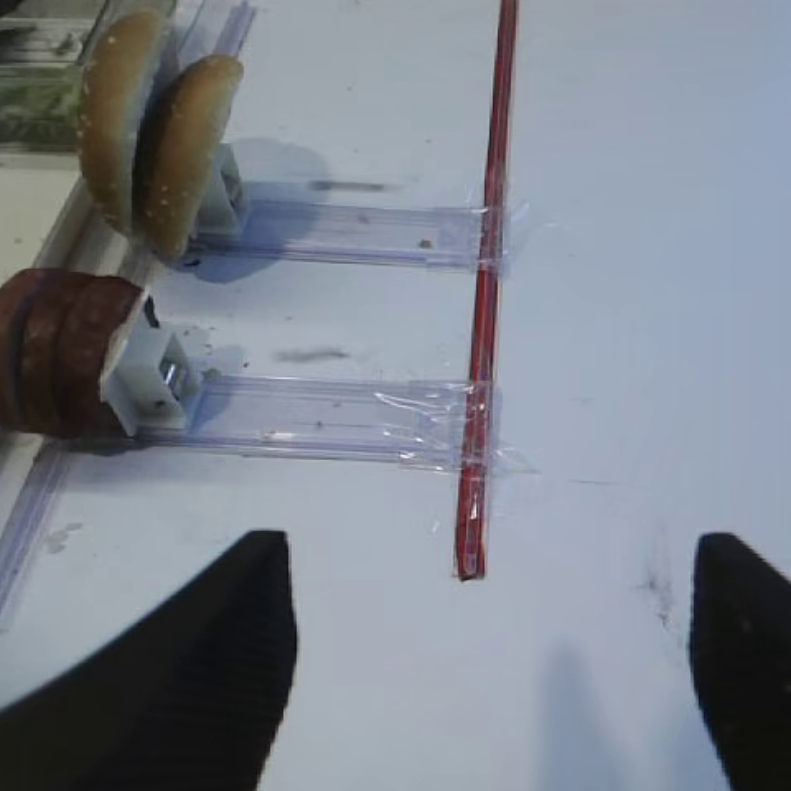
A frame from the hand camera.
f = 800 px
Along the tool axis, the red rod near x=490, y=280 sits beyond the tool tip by 27.5 centimeters.
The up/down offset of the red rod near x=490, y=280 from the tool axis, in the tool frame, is 2.8 centimeters down.
